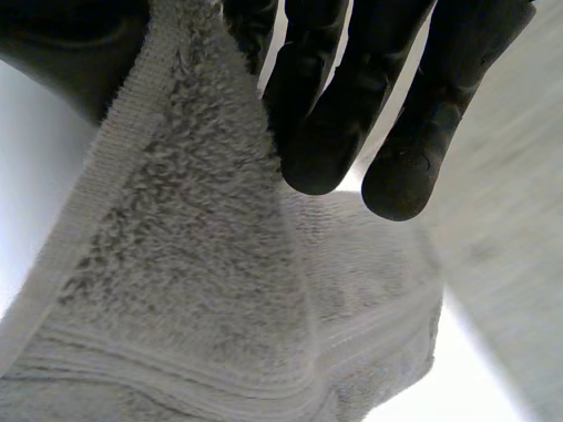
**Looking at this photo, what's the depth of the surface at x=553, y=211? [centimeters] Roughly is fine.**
That's 52 cm.

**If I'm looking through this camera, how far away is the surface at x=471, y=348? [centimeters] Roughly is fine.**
54 cm from the camera.

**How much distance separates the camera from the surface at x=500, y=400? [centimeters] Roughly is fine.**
51 cm.

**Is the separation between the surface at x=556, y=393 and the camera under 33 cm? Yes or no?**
no

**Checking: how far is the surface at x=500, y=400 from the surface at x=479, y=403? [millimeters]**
The distance is about 45 mm.

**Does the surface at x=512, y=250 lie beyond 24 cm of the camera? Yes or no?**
yes

